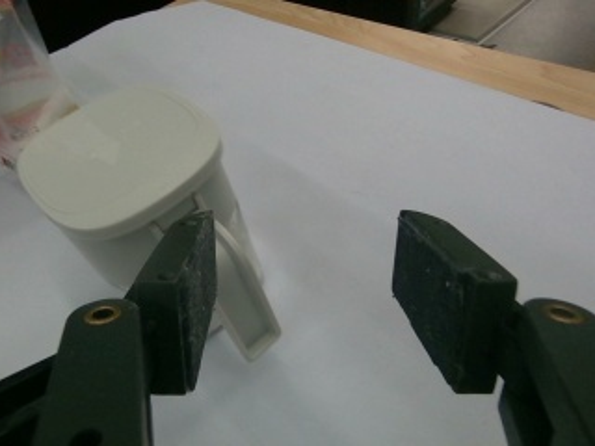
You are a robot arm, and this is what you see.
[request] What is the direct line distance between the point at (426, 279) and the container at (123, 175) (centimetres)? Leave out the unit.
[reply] 12.5
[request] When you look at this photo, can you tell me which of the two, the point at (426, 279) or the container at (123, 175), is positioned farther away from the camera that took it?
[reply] container at (123, 175)
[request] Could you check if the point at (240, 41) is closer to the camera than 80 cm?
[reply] Yes.
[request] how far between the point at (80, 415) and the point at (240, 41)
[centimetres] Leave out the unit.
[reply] 47.3
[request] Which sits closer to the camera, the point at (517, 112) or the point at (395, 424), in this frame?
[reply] point at (395, 424)
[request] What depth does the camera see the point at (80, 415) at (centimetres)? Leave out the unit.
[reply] 4.8
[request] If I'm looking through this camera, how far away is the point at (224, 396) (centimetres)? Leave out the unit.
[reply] 20.3
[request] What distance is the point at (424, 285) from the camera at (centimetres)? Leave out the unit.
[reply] 8.7
